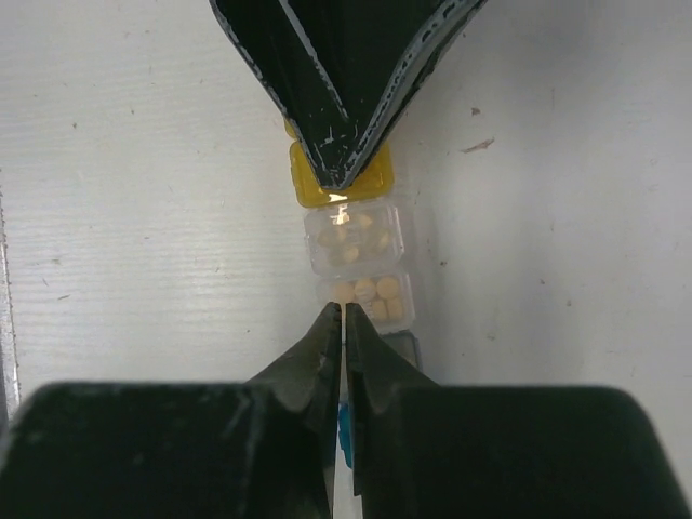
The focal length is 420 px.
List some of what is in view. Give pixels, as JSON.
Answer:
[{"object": "clear box", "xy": [370, 297]}]

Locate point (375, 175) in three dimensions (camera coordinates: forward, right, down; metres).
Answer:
(0.175, 0.012, -0.036)

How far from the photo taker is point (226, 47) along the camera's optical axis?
0.645ft

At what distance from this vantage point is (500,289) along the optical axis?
0.199 metres

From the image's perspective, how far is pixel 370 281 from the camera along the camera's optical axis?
0.184 m

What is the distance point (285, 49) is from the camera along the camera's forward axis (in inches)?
4.90

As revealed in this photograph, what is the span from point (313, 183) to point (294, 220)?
0.030 m

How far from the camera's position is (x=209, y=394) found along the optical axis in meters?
0.035

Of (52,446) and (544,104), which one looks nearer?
(52,446)

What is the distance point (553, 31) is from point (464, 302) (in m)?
0.132

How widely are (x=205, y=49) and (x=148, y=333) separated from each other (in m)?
0.139

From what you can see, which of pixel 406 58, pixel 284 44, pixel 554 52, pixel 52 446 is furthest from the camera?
pixel 554 52

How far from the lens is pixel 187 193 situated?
0.201m

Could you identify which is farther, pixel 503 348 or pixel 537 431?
pixel 503 348

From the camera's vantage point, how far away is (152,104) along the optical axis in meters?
0.199

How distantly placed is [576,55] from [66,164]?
9.71 inches

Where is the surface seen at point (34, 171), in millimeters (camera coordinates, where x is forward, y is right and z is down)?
(202, -152, -44)

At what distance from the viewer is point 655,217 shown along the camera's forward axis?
0.640 feet
